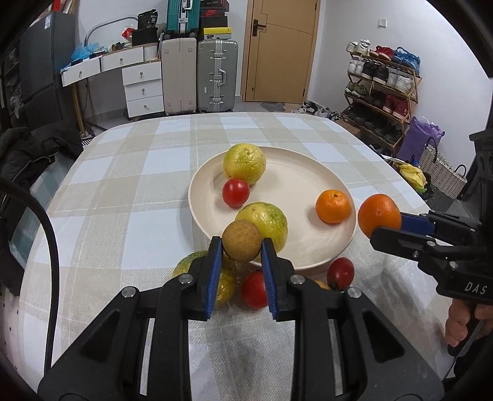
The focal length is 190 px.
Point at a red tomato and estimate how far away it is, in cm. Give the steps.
Pixel: (236, 193)
Edge pixels: (230, 207), (239, 180)
Span in pixels = sqrt((239 - 230)^2 + (207 - 180)^2) = 28 px
True span: about 3.9 cm
Distance from the camera = focal length * true span / span in pixels = 190 * 3.9 / 28 = 26.5 cm
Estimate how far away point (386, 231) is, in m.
0.123
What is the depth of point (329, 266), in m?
0.201
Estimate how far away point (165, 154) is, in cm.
36.8
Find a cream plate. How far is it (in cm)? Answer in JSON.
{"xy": [292, 173], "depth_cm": 32.8}
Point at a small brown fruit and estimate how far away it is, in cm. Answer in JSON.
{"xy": [242, 241], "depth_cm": 12.0}
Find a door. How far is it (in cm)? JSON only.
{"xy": [278, 49], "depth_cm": 242.8}
